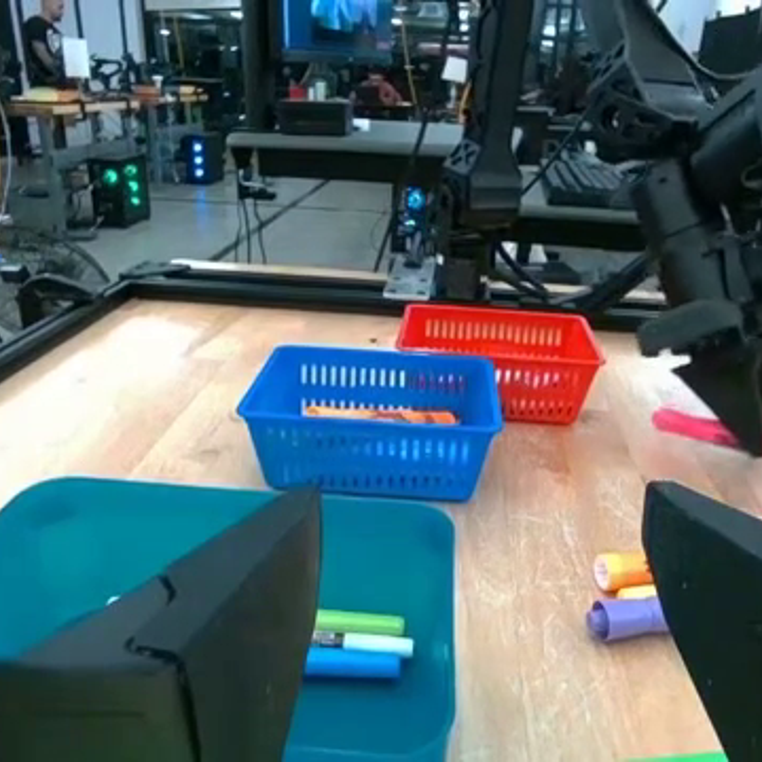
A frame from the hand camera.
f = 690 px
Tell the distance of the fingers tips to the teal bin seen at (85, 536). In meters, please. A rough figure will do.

0.25 meters

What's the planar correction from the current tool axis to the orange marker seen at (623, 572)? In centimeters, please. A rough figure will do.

9 centimeters right, 15 centimeters down

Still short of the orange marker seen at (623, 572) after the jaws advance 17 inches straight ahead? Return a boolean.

False

